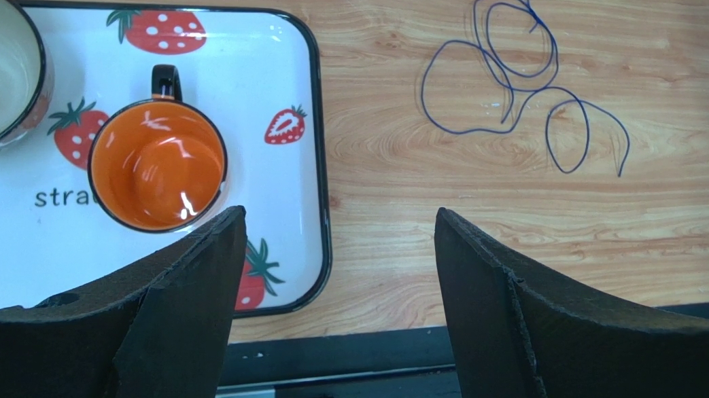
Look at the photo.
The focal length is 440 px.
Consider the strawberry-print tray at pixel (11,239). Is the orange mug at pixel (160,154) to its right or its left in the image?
right
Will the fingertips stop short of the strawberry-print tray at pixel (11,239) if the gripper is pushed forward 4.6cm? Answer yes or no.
yes
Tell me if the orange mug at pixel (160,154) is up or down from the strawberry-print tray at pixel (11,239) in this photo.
up
